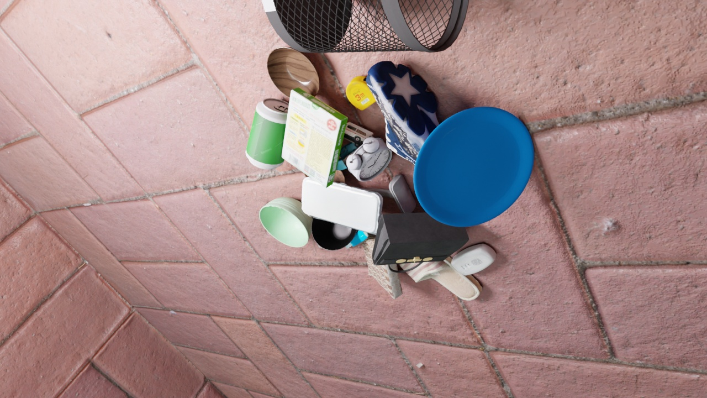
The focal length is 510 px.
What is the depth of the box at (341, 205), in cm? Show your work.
Edges: (301, 192), (381, 214)
Physical span across the line of sight ≈ 18.9 cm
Span in the image = √((381 − 301)² + (214 − 192)²) = 83 px
Depth = focal length × physical span / span in the image = 510 × 18.9 / 83 = 116.1 cm
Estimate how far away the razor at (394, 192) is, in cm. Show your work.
Edges: (392, 177), (412, 212)
Physical span across the line of sight ≈ 9.0 cm
Span in the image = √((412 − 392)² + (212 − 177)²) = 40 px
Depth = focal length × physical span / span in the image = 510 × 9.0 / 40 = 114.8 cm
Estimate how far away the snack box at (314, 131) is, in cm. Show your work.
Edges: (296, 88), (326, 186)
Physical span across the line of sight ≈ 21.0 cm
Span in the image = √((326 − 296)² + (186 − 88)²) = 102 px
Depth = focal length × physical span / span in the image = 510 × 21.0 / 102 = 105.0 cm
